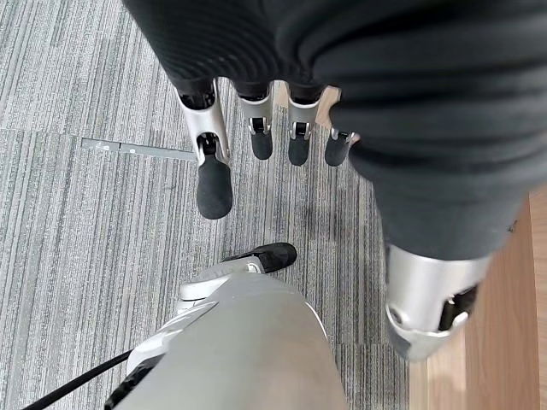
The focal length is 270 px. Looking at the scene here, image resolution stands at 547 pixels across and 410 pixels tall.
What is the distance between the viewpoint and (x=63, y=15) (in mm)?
629

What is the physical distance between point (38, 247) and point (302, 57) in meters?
0.72

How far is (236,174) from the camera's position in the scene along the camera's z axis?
25.27 inches

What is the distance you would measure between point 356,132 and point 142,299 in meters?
0.63

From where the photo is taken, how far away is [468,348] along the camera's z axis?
0.63 m

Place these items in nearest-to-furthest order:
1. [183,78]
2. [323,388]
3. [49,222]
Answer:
[183,78] → [323,388] → [49,222]

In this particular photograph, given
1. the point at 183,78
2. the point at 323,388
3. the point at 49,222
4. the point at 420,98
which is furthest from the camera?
the point at 49,222

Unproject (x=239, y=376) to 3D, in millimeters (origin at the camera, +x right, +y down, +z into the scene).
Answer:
(-15, 58, 100)

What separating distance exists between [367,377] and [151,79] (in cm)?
88.4

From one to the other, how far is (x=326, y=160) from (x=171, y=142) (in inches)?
21.69

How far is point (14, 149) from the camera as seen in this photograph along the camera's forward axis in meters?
0.58

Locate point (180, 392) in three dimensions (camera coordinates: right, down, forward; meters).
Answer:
(-0.033, 0.058, 0.091)

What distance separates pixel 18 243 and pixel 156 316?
325 mm

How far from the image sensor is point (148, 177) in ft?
2.01

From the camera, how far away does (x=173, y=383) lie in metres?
0.10

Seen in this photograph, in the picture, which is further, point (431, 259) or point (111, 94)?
point (111, 94)

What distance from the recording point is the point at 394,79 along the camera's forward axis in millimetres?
50

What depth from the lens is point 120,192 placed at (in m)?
0.60

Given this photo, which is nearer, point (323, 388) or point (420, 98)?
point (420, 98)

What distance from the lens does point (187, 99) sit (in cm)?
10.7

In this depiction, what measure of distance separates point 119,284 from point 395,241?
64.4 centimetres

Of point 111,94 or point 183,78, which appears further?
point 111,94

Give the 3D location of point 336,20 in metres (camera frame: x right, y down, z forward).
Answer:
(0.010, -0.037, 0.049)
